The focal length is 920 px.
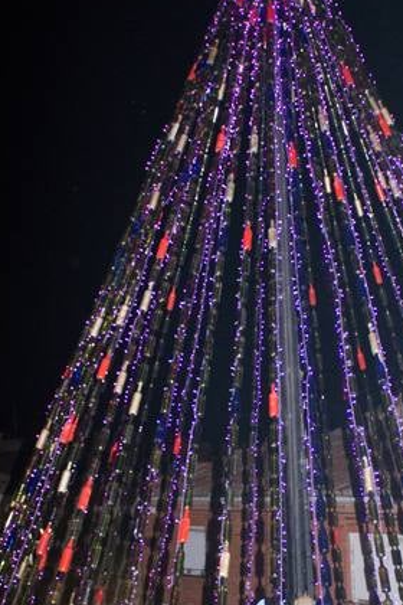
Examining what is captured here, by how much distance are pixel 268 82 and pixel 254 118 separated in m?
0.39

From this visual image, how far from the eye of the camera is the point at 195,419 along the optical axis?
27.2 feet

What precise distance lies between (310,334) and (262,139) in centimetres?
207

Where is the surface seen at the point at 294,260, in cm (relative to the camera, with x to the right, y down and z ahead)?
(91, -41, 904)

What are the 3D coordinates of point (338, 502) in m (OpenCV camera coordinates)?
(2.76, 4.00, 18.00)

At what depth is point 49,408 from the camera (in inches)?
356

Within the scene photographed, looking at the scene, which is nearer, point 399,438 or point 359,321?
point 399,438

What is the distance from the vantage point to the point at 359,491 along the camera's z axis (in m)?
11.8

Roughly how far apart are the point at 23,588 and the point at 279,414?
3.31 meters

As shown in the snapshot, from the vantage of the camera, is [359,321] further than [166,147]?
Yes

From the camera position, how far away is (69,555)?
7.97 metres

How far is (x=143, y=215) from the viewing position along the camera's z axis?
30.4 ft

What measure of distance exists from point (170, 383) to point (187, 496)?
1.10 m

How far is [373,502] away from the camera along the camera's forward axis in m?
7.80

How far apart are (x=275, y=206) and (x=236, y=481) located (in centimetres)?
1299

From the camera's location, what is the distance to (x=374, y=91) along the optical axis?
930 cm

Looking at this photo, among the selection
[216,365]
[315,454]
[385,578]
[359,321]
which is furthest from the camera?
[216,365]

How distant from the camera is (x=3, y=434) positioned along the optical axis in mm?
44427

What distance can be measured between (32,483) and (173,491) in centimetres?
135

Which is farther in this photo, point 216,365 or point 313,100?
point 216,365

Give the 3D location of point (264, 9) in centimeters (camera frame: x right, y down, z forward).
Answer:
(65, -294, 962)

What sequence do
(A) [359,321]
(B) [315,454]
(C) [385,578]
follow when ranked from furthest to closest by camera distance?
(A) [359,321] > (B) [315,454] > (C) [385,578]

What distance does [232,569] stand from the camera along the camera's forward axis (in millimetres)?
18355
